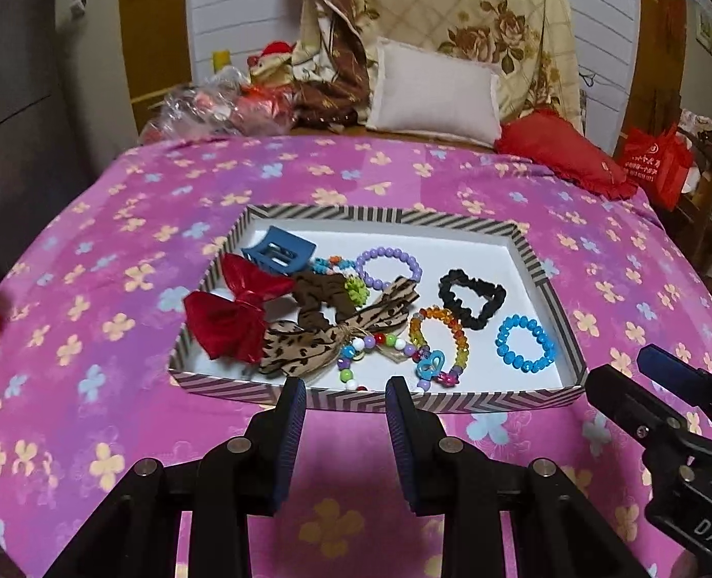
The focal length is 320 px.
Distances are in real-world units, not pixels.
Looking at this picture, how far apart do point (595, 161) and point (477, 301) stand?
0.667 meters

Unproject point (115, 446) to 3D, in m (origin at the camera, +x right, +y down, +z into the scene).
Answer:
(-0.195, 0.125, 0.175)

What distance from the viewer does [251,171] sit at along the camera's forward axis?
1.709 ft

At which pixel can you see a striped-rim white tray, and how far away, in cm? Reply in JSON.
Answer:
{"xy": [449, 400], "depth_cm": 19.7}

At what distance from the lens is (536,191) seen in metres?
0.529

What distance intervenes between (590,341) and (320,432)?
292mm

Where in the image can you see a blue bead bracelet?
[525,344]

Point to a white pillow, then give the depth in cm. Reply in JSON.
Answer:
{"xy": [431, 91], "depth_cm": 78.8}

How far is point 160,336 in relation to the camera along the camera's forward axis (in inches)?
10.19

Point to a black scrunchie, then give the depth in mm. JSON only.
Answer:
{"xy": [472, 296], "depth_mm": 308}

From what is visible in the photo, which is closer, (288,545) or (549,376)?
(288,545)

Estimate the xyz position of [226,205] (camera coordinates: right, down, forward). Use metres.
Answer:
(-0.193, -0.128, 0.435)

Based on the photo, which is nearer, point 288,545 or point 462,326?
point 288,545

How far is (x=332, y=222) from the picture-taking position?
365mm

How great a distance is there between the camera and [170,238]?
372 millimetres

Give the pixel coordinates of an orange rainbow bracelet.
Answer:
(442, 332)

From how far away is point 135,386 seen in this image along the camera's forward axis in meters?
0.218

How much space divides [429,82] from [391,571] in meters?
1.057

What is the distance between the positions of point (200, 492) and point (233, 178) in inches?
21.38

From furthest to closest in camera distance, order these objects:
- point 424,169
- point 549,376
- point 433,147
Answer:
point 433,147, point 424,169, point 549,376

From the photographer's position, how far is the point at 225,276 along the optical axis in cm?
24.4

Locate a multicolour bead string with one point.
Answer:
[365, 353]

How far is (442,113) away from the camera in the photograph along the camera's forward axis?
2.576ft
